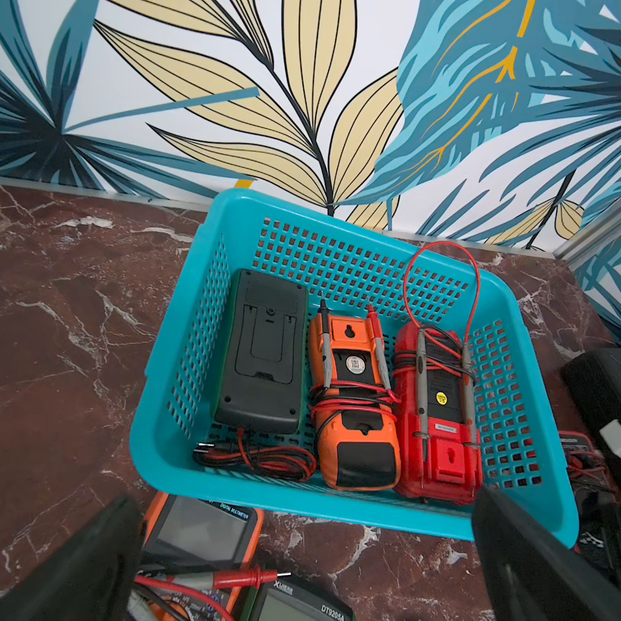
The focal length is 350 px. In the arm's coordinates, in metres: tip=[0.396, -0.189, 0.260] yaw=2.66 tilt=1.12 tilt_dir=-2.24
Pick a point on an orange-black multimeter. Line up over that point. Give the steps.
Orange-black multimeter: pixel (201, 535)
Where the gripper would land: (209, 548)
Gap right in the image ≈ -0.007 m
Gap up in the image ≈ 0.007 m
Image right, in the arm's axes = (cos(yaw), sin(yaw)) = (cos(2.66), sin(2.66)) = (-0.886, 0.463)
Image up, in the arm's axes = (-sin(yaw), cos(yaw)) = (-0.463, -0.886)
Move = gap right * image right + gap up * image up = -0.007 * (-0.886, 0.463) + 0.007 * (-0.463, -0.886) = (0.003, -0.009) m
Goal = tip + move = (0.396, -0.189) + (0.003, -0.009) = (0.399, -0.198) m
Length of the move = sqrt(0.003^2 + (-0.009)^2) = 0.009 m
Lined up to begin with (within 0.02 m)? 0.009 < 0.02, so yes
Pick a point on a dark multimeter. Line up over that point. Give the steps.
Dark multimeter: pixel (286, 600)
Where the gripper would land: (209, 548)
Gap right in the image ≈ 0.064 m
Gap up in the image ≈ -0.030 m
Image right, in the arm's axes = (cos(yaw), sin(yaw)) = (cos(2.66), sin(2.66)) = (-0.886, 0.463)
Image up, in the arm's axes = (-sin(yaw), cos(yaw)) = (-0.463, -0.886)
Move = gap right * image right + gap up * image up = 0.064 * (-0.886, 0.463) + (-0.030) * (-0.463, -0.886) = (-0.043, 0.056) m
Goal = tip + move = (0.396, -0.189) + (-0.043, 0.056) = (0.353, -0.133) m
Length of the move = sqrt((-0.043)^2 + 0.056^2) = 0.071 m
Lined up to begin with (within 0.02 m)? 0.071 >= 0.02, so no
